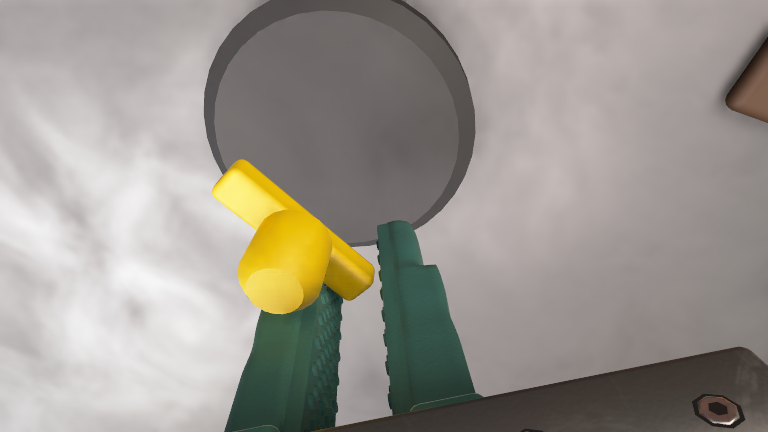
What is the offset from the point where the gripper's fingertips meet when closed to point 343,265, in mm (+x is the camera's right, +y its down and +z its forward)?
(-2, -1, -33)

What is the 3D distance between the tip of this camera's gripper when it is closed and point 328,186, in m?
0.038

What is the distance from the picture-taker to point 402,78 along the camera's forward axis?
15.6 cm

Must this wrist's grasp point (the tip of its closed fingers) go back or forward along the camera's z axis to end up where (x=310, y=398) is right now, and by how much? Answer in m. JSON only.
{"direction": "back", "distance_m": 0.062}

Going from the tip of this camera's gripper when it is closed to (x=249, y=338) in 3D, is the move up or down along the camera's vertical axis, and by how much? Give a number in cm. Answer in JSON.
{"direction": "down", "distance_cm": 4.8}

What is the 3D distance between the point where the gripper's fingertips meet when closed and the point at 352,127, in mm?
45

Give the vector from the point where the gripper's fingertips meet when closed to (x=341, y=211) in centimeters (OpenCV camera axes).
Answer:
(-0.8, -1.5, 3.1)

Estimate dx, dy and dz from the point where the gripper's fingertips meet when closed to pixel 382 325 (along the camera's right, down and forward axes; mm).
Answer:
(7, 39, 81)

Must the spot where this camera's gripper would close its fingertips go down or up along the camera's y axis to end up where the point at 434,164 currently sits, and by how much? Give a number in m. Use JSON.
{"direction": "up", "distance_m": 0.031}

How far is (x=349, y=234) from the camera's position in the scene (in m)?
0.188

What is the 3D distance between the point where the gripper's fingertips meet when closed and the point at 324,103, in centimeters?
5.3

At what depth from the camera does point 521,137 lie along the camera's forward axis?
0.592ft

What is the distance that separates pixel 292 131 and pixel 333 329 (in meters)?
0.075

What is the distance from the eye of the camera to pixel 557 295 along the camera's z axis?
21.6cm

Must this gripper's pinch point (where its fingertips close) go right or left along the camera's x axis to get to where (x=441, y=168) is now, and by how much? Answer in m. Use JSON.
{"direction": "right", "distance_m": 0.028}

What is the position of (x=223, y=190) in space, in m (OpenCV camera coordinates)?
(-0.036, -0.006, 0.110)

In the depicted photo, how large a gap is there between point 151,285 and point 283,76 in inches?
5.13

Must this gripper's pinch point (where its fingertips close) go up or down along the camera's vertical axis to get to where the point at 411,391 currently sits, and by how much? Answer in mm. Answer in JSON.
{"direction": "down", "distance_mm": 17}

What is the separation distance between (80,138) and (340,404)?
178 mm

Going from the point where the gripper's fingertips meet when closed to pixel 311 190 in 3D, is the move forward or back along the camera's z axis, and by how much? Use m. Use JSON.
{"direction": "forward", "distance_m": 0.028}
